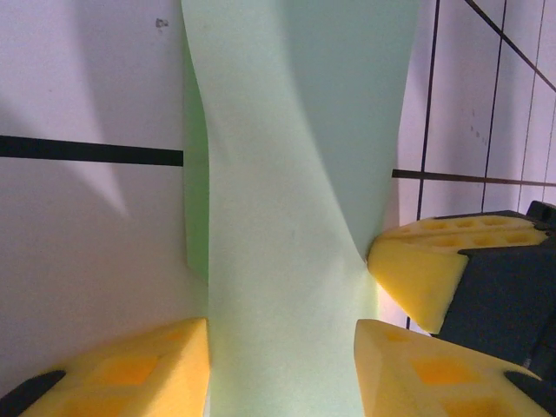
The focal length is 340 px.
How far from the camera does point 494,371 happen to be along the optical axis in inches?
2.53

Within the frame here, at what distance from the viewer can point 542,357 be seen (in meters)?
0.123

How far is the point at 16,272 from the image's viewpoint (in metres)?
0.068

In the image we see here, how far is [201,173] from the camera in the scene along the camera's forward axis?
0.304ft

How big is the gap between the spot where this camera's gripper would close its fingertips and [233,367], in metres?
0.026

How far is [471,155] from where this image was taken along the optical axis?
221 mm

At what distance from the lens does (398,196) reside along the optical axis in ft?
0.540

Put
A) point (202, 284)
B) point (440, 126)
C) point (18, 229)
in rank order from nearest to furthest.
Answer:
point (18, 229) < point (202, 284) < point (440, 126)

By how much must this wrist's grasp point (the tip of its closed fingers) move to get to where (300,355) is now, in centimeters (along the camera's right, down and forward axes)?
(0.8, 2.1, 3.5)

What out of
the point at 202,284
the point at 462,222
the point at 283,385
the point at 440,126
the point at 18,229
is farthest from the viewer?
the point at 440,126

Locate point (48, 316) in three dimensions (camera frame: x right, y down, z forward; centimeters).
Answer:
(-4.8, 2.2, 7.2)

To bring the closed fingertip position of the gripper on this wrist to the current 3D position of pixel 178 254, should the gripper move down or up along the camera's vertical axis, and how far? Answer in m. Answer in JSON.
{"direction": "up", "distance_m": 0.022}

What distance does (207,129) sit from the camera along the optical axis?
0.092 meters

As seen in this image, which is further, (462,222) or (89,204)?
(462,222)

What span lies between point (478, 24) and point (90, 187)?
0.235 metres

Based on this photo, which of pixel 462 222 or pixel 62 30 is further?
pixel 462 222

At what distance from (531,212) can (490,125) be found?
0.093m

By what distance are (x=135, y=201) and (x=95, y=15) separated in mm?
40

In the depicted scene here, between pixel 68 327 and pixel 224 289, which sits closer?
pixel 68 327

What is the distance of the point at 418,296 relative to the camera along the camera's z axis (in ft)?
0.430

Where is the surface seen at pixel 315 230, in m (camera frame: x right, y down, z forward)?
(0.014, 0.007, 0.127)

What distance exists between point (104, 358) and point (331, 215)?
0.088m

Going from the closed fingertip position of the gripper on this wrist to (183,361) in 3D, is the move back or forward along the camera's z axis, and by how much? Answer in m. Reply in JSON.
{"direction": "back", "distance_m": 0.023}

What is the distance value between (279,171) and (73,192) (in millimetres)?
59

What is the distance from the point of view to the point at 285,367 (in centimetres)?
12.4

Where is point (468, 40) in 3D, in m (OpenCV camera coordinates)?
(0.112, -0.099, 0.198)

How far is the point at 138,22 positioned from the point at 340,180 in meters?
0.085
